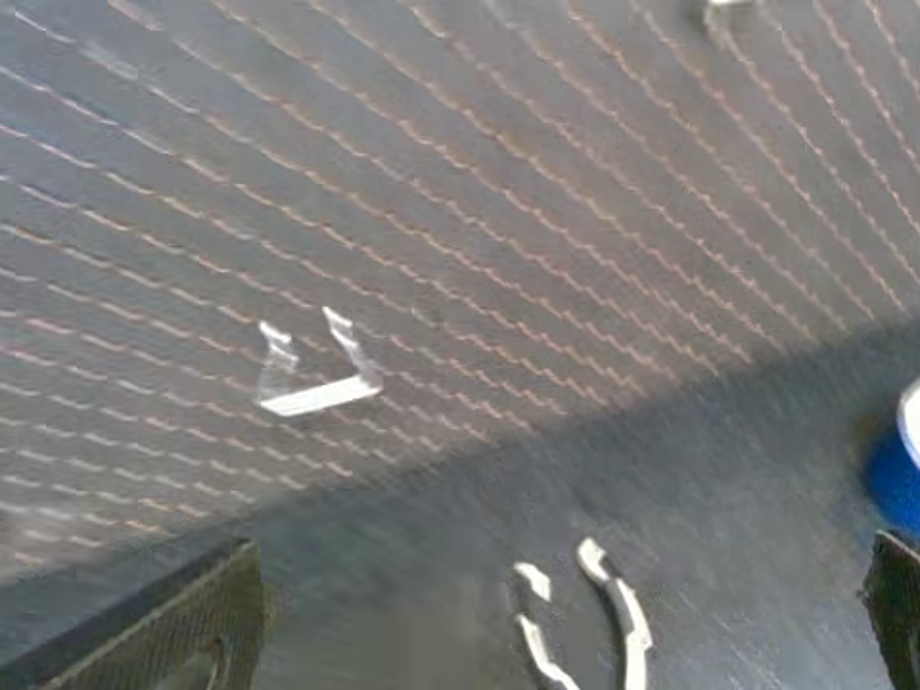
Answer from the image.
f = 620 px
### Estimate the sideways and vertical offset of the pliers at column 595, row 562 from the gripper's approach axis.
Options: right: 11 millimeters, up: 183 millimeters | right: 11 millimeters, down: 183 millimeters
right: 11 millimeters, down: 183 millimeters

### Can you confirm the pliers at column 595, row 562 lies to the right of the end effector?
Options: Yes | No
Yes

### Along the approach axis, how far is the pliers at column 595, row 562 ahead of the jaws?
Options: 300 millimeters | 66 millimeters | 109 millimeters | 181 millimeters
181 millimeters

